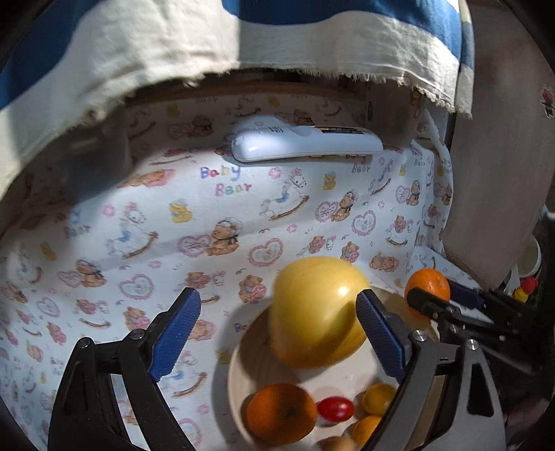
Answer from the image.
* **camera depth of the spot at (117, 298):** 15.7 centimeters
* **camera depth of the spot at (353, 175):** 20.0 centimeters
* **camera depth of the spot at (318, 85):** 27.4 centimeters
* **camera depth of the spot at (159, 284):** 17.1 centimeters
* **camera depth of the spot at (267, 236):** 19.8 centimeters
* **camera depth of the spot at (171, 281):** 17.5 centimeters
